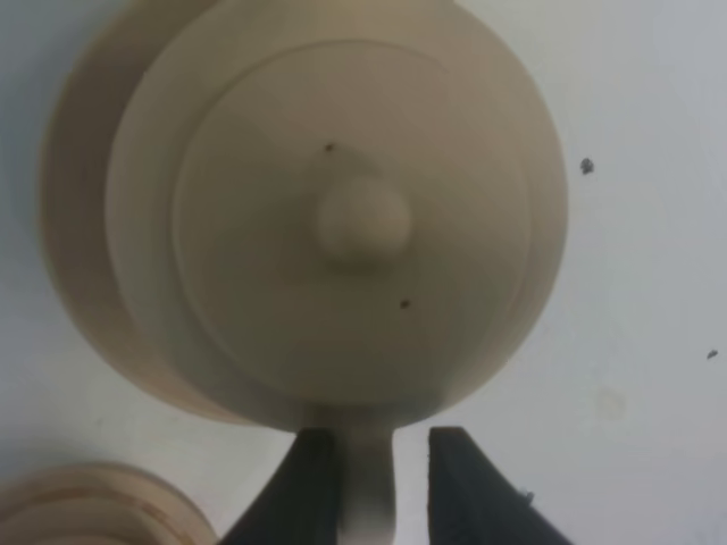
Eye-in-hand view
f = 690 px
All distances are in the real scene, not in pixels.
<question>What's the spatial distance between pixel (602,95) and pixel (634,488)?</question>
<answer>roughly 11.7 centimeters</answer>
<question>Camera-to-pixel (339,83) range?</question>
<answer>roughly 13.7 centimeters</answer>
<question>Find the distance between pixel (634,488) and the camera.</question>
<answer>roughly 21.1 centimeters</answer>
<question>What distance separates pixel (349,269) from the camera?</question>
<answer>roughly 14.0 centimeters</answer>
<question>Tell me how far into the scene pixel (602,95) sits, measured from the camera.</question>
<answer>roughly 19.0 centimeters</answer>
